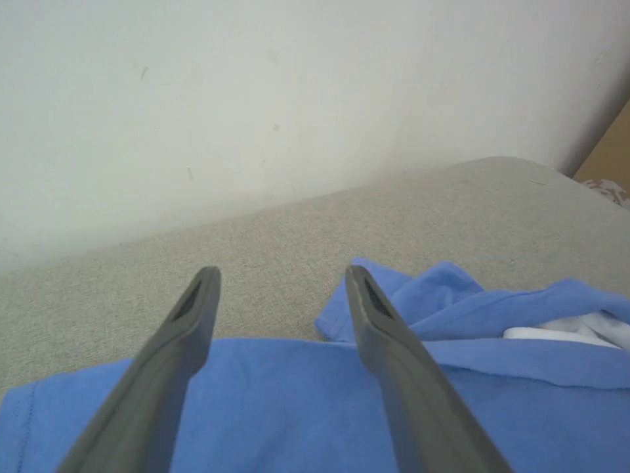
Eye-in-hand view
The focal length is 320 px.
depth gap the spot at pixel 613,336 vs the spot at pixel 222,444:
4.1 centimetres.
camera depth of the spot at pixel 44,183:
35.7 centimetres.
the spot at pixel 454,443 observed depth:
5.6 centimetres.
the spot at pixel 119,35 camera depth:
30.1 centimetres.
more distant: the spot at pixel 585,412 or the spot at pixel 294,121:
The spot at pixel 294,121.
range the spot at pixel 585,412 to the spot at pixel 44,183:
52.1 centimetres.
